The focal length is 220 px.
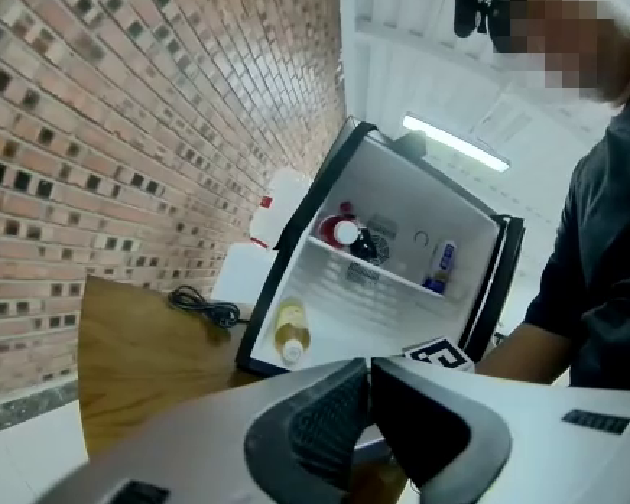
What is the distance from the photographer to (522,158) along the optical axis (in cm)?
166.8

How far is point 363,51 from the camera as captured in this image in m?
1.677

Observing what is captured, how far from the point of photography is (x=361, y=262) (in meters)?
0.418

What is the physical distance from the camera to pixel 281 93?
117.5 centimetres

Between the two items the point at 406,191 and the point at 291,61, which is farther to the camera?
the point at 291,61

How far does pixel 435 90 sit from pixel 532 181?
1.724 metres

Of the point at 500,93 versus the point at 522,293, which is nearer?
the point at 500,93

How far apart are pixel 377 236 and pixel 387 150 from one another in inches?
10.34

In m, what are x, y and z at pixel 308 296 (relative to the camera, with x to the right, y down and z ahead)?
(-0.018, 0.117, 0.568)

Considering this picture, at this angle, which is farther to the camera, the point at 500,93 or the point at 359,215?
the point at 500,93

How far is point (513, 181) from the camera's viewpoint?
2070mm

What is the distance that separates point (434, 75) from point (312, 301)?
7.717ft

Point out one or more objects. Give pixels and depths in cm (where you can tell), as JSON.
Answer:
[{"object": "table", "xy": [143, 350]}, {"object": "open fridge", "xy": [387, 263], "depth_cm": 59.1}]

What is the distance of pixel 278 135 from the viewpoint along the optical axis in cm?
138.3

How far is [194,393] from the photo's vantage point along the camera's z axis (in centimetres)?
27.0

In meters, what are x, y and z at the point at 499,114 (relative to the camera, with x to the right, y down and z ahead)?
(1.745, -1.387, 1.436)

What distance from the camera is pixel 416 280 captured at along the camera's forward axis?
0.598 m

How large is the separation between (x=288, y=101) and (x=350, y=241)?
134.5cm
